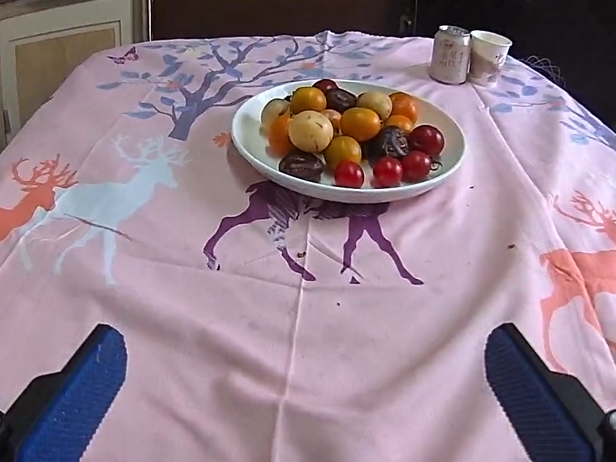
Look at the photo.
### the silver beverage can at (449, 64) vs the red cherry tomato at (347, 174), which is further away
In terms of distance to the camera, between the silver beverage can at (449, 64) and the red cherry tomato at (347, 174) the larger belongs to the silver beverage can.

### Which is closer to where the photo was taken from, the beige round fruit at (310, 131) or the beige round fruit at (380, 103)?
In the depth comparison of the beige round fruit at (310, 131) and the beige round fruit at (380, 103), the closer one is the beige round fruit at (310, 131).

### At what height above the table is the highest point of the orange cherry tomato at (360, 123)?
Measured up from the table, the highest point of the orange cherry tomato at (360, 123) is at 5.5 centimeters.

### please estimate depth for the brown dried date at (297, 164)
The brown dried date at (297, 164) is at a depth of 41.5 centimeters.

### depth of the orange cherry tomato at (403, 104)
From the lens, the orange cherry tomato at (403, 104) is about 50.6 centimeters away.

